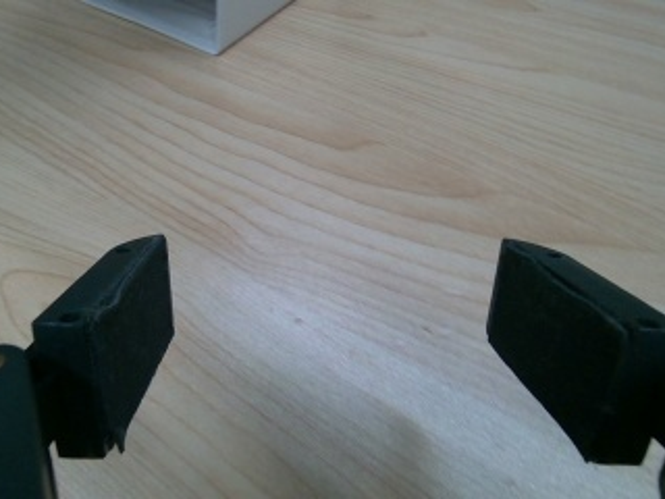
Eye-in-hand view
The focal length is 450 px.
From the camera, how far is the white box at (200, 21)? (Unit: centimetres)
Approximately 24.1 centimetres
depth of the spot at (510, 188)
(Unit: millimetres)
Approximately 185 millimetres
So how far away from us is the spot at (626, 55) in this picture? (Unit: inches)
Approximately 9.9 inches
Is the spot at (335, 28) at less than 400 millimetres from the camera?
Yes
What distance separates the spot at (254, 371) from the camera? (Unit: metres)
Approximately 0.132 metres
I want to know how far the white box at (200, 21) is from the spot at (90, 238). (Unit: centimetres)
Approximately 15.0 centimetres
